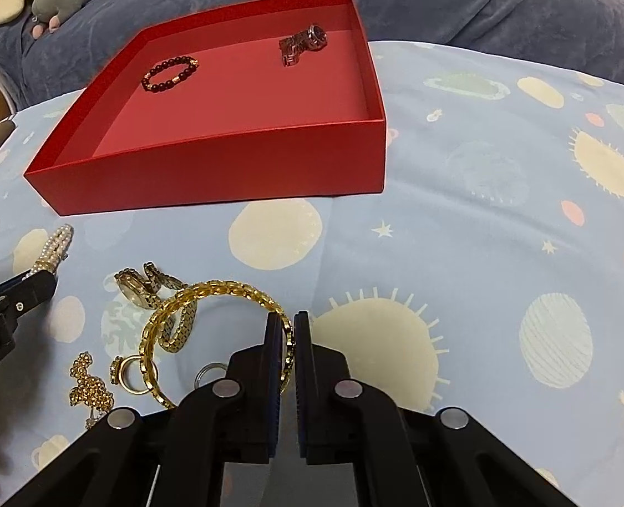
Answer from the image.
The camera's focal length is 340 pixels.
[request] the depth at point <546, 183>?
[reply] 7 inches.
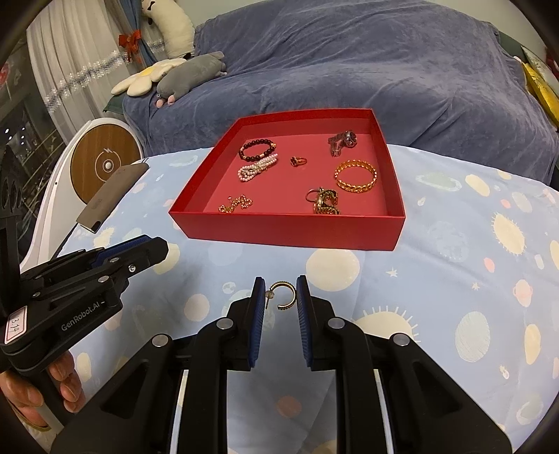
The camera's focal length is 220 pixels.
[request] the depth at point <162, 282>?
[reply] 9 inches.
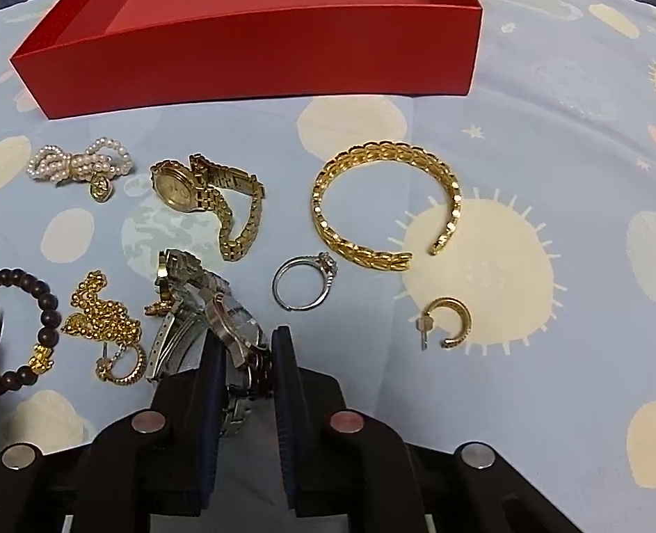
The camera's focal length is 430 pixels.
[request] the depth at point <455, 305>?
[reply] 6 inches.
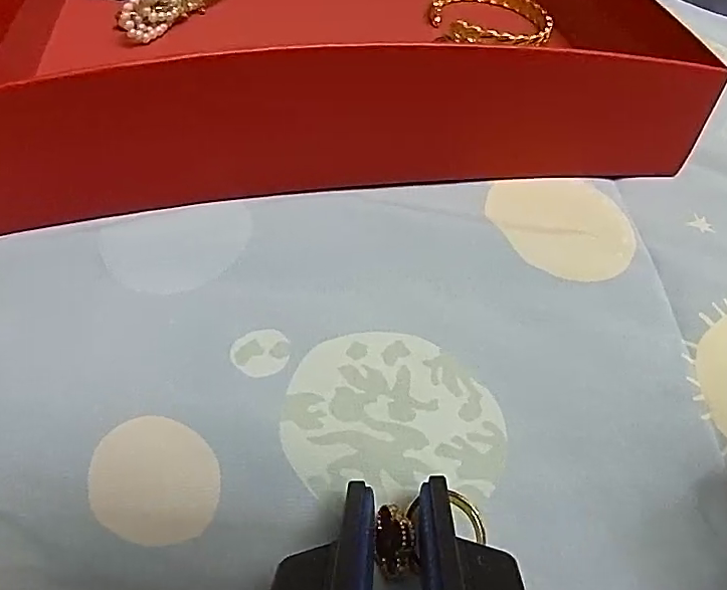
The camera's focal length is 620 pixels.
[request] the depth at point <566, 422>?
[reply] 6 inches.
